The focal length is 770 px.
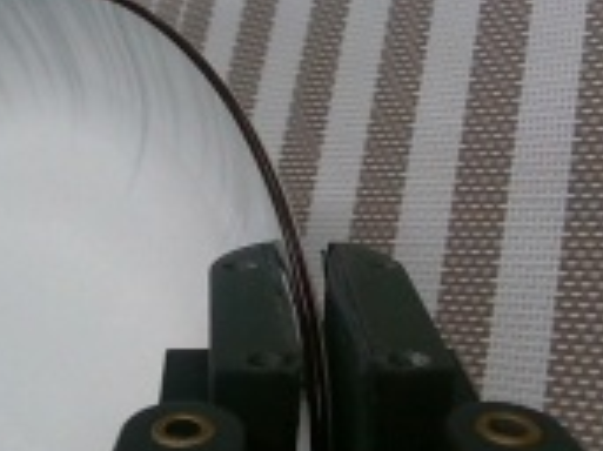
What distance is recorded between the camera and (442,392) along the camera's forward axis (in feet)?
0.249

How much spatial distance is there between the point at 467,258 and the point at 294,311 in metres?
0.076

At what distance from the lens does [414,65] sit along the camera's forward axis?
179 mm

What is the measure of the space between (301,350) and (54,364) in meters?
0.095

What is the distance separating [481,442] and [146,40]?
9.3cm

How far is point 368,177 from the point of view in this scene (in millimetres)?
174

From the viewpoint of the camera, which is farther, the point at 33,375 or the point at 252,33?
the point at 252,33

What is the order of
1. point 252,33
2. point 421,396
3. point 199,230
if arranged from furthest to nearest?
point 252,33
point 199,230
point 421,396

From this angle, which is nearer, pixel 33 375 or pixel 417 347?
pixel 417 347

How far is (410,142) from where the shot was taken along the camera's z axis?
6.77 inches

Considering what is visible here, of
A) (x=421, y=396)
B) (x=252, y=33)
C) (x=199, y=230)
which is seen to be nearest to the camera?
(x=421, y=396)

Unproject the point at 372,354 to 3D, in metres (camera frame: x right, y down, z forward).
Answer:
(0.007, 0.013, 0.078)

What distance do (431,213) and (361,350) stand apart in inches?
3.45

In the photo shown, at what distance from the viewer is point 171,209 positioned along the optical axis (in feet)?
0.479

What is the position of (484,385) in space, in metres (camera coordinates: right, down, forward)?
(0.034, 0.030, 0.145)

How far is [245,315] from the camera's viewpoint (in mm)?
86

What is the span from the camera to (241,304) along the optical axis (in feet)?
0.290

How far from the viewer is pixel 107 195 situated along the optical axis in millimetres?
159

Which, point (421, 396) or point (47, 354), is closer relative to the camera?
point (421, 396)

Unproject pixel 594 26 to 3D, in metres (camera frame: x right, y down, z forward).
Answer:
(0.058, -0.040, 0.160)

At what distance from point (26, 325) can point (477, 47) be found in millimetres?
115

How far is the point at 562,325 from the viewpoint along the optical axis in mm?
142

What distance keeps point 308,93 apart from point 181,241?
6.5 cm
